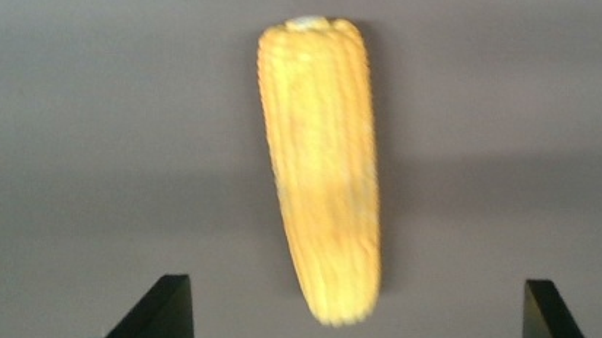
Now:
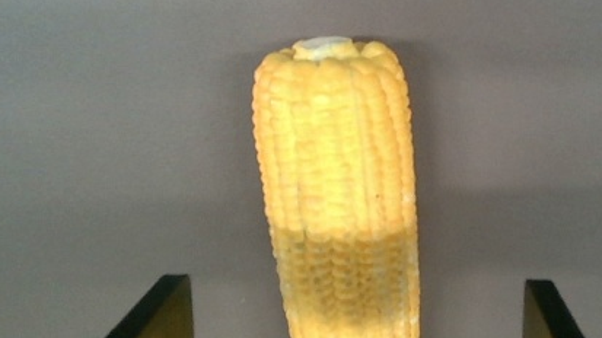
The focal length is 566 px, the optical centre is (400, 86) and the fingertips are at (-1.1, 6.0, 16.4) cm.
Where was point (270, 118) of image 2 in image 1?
[270, 70]
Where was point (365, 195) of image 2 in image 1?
[335, 122]
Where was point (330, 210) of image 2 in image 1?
[311, 133]
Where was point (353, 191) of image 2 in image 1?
[327, 120]
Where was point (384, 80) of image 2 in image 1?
[347, 44]
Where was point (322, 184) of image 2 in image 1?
[306, 114]
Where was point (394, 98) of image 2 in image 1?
[354, 57]
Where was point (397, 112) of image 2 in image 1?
[357, 67]
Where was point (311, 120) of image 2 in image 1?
[298, 70]
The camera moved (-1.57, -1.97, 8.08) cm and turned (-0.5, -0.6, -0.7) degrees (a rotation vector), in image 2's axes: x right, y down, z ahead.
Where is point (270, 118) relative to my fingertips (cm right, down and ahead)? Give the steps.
Match in image 1: (270, 70)
Lens distortion: small
Corrected for the turn = (270, 70) rotated by (0.5, 0.6, 0.7) degrees = (276, 64)
Parallax in y = 64 - 118 = -54 px
Pixels from centre = 64 - 86 = -22 px
Depth = (focal length * move down - pixels from centre * move ahead) / parallax = (566 * (-1.97) - (-22) * 8.08) / (-54) = (-1115.02 - (-177.76)) / (-54) = -937.26 / (-54) = 17.4 cm
Right of the camera = (x - centre x) * depth / focal length = (270 - 400) * 17.4 / 566 = -4.0 cm
Down from the camera = (y - centre y) * depth / focal length = (118 - 86) * 17.4 / 566 = 1.0 cm
From the fingertips = (right, down, depth) - fingertips = (-4.0, 1.0, 17.4) - (-1.1, 6.0, 16.4) = (-2.9, -5.0, 1.0) cm
Between the fingers? no
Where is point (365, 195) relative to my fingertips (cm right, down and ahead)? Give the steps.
Match in image 1: (335, 122)
Lens distortion: small
Corrected for the turn = (335, 122) rotated by (0.5, 0.6, 0.7) degrees = (341, 116)
Parallax in y = 116 - 195 = -79 px
Pixels from centre = 116 - 86 = 30 px
Depth = (focal length * move down - pixels from centre * move ahead) / parallax = (566 * (-1.97) - 30 * 8.08) / (-79) = (-1115.02 - 242.4) / (-79) = -1357.42 / (-79) = 17.2 cm
Right of the camera = (x - centre x) * depth / focal length = (365 - 400) * 17.2 / 566 = -1.1 cm
Down from the camera = (y - centre y) * depth / focal length = (195 - 86) * 17.2 / 566 = 3.3 cm
From the fingertips = (right, down, depth) - fingertips = (-1.1, 3.3, 17.2) - (-1.1, 6.0, 16.4) = (0.0, -2.7, 0.8) cm
Between the fingers? no
